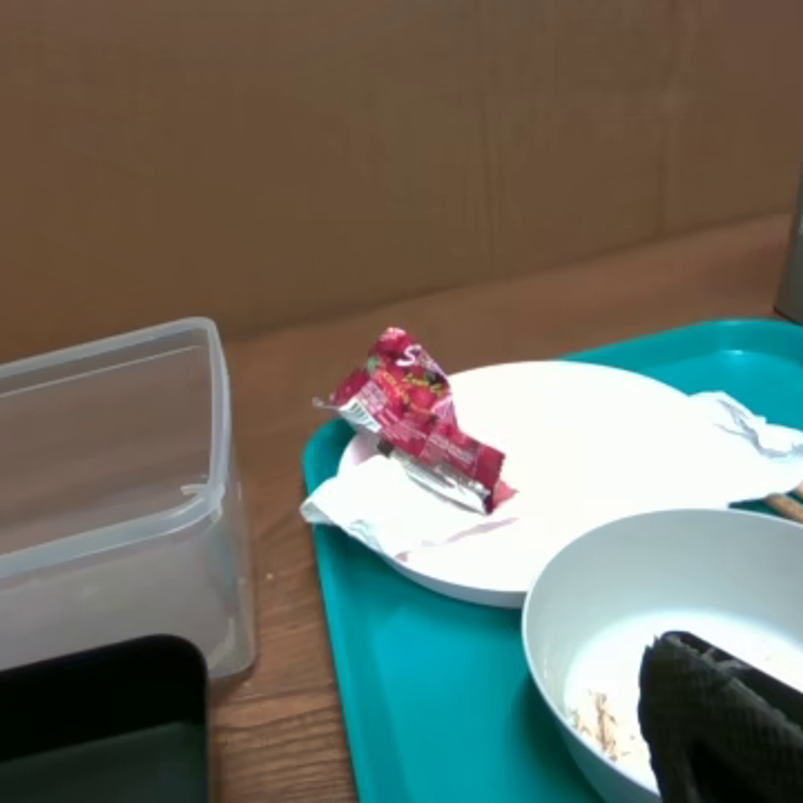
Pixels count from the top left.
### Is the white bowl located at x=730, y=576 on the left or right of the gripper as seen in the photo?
Hmm, right.

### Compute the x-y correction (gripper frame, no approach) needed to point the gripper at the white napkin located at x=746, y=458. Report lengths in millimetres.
It's 190 millimetres to the right and 82 millimetres down in the gripper's frame.

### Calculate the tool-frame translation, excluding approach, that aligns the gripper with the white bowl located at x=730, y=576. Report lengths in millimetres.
To center the white bowl located at x=730, y=576 on the tool axis, the gripper moves 155 millimetres to the right and 96 millimetres down.

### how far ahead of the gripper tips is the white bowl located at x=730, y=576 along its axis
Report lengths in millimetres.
134 millimetres ahead.

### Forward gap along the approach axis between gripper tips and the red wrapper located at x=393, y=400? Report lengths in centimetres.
Something like 27.7 centimetres.

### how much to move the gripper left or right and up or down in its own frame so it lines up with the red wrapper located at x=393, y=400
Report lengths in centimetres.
To center the red wrapper located at x=393, y=400 on the tool axis, the gripper moves 5.0 centimetres to the right and 9.5 centimetres down.

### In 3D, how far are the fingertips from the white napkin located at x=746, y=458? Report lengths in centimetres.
I'd put it at 28.3 centimetres.

